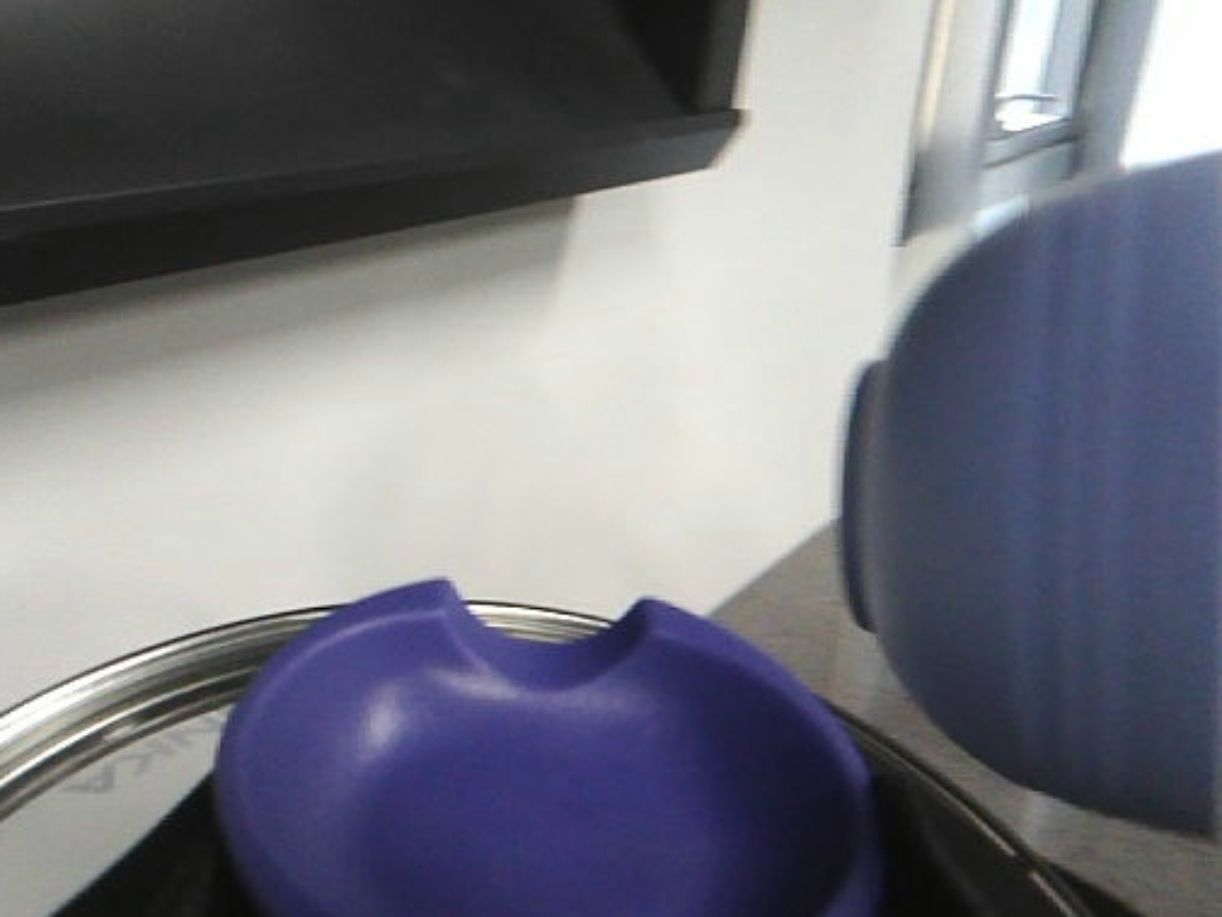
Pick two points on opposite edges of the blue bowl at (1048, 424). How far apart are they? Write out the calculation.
True size ≈ 11.4 cm
Opposite edges: (1030, 785), (1055, 200)
Size in pixels = √((1055 − 1030)² + (785 − 200)²) = 586 px
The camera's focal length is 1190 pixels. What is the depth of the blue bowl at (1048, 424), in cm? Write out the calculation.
Depth = focal length × true size / size in pixels = 1190 × 11.4 / 586 = 23.2 cm
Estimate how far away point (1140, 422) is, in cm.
20.8
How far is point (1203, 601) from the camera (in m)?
0.204
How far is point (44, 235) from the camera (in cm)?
25.6
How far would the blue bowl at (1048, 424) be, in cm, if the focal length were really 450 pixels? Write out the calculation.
Depth = focal length × true size / size in pixels = 450 × 11.4 / 586 = 8.8 cm
